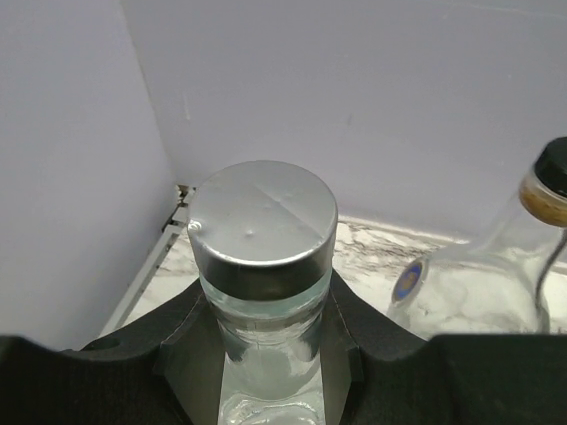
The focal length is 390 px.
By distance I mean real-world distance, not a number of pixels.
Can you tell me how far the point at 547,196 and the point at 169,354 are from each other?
15.0cm

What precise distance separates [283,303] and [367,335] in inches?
1.20

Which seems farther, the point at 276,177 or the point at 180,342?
the point at 276,177

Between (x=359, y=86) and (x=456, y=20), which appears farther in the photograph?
(x=359, y=86)

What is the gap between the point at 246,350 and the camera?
131 millimetres

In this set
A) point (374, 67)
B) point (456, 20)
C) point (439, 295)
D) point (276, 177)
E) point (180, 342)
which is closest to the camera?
point (180, 342)

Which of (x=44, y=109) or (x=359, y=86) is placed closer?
(x=44, y=109)

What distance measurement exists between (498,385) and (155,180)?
0.464 m

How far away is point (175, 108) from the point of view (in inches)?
16.71

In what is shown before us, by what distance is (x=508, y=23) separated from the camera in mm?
278

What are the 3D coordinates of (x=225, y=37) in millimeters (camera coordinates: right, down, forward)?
(-51, -154, 349)

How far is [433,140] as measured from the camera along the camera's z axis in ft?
1.204

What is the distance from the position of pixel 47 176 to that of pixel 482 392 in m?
0.344

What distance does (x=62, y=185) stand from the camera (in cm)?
32.3

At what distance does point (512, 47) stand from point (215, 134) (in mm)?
290

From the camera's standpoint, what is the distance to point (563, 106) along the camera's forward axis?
1.016ft

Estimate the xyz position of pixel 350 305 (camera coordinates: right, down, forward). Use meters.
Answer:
(0.017, 0.024, 0.099)

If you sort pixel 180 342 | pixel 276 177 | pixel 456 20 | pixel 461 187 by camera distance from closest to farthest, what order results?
pixel 180 342
pixel 276 177
pixel 456 20
pixel 461 187

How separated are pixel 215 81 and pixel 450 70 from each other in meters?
0.214

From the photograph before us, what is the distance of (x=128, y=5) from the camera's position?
351 millimetres

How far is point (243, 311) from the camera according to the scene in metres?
0.107

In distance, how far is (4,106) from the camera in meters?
0.262

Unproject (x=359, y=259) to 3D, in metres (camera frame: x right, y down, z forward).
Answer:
(0.082, 0.051, 0.420)
